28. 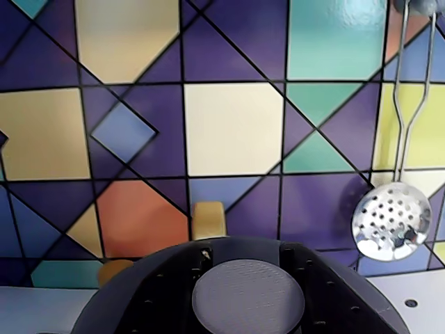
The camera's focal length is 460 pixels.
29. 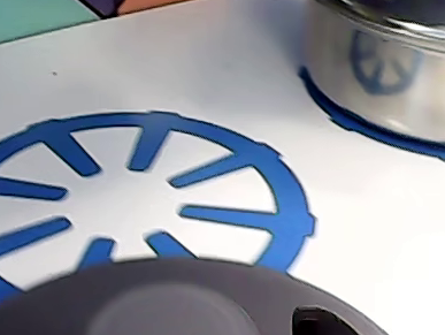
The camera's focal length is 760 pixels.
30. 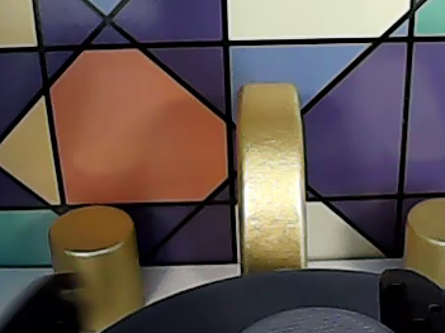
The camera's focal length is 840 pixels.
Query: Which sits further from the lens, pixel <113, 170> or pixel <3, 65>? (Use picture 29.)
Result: pixel <3, 65>
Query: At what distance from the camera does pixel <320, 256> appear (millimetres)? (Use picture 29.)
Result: 210
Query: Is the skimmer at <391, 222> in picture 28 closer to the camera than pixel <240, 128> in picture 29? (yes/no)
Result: no
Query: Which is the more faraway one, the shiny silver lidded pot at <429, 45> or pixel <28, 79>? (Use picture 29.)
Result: pixel <28, 79>
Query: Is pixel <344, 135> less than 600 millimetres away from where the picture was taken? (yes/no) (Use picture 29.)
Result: yes
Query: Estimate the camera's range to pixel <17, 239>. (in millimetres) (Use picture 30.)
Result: 345
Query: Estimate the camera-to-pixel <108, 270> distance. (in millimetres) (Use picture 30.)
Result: 297
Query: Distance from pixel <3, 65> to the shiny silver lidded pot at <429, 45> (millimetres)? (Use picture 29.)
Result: 172
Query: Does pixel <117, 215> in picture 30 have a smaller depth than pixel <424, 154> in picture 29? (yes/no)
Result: no
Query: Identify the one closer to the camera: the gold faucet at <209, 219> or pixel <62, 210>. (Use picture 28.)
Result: gold faucet at <209, 219>
